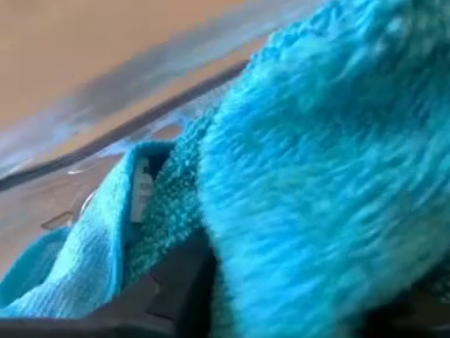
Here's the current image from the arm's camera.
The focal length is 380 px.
| lateral and vertical end effector move to the top teal towel at pixel (353, 166) (centimetres; count right and up as positive) | (+1.3, +3.4) |
